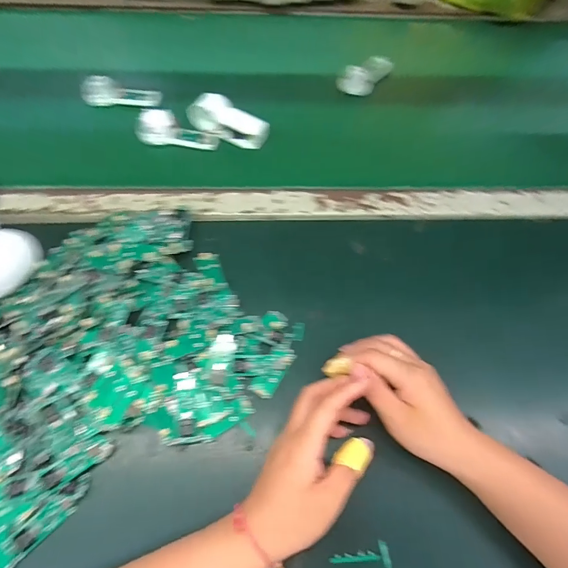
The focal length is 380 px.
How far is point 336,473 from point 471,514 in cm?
12.7

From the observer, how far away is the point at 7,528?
29.6 centimetres

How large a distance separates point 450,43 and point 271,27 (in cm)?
33.6

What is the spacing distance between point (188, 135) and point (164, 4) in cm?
36.7

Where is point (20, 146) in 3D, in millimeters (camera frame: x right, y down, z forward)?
(-388, -202, 553)

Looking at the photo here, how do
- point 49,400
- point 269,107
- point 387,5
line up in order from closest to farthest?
point 49,400 → point 387,5 → point 269,107

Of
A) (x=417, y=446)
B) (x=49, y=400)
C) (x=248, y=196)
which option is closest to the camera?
(x=417, y=446)

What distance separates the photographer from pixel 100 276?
36.8cm

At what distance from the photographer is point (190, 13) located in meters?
0.68

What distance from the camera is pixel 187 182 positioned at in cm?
77.9

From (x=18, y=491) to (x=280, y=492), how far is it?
8.52 inches

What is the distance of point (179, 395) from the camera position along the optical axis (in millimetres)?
332

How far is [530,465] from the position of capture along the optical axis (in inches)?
11.89

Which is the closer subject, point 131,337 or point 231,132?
point 131,337

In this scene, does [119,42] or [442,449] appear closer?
[442,449]

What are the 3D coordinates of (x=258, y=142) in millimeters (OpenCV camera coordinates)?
(-34, -191, 504)

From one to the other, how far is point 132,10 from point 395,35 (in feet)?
1.59

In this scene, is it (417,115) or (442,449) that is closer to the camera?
(442,449)

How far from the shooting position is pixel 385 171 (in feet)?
2.57

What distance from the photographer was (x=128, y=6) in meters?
0.68

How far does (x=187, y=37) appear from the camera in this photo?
71.1 centimetres

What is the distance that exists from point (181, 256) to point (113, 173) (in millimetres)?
378

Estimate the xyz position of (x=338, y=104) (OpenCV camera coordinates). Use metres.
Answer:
(0.110, -0.365, 0.762)
